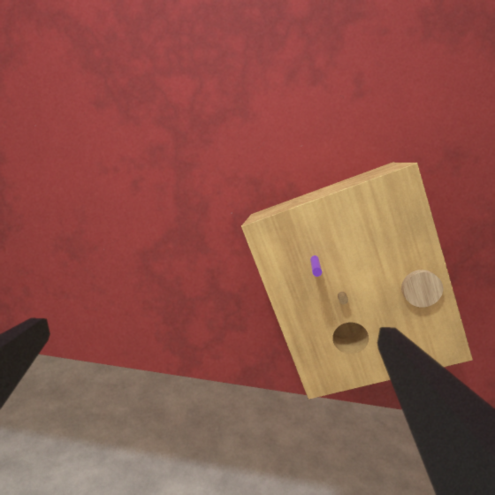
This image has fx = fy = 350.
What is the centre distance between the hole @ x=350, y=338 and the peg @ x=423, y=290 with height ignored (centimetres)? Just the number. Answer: 7.1
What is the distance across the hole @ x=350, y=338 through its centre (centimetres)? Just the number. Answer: 3.0
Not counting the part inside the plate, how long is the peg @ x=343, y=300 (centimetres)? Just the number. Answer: 1.0
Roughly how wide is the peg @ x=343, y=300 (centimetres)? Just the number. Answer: 0.7
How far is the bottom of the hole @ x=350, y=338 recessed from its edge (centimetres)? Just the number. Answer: 3.0
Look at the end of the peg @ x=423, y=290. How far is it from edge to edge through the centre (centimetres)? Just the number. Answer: 2.9
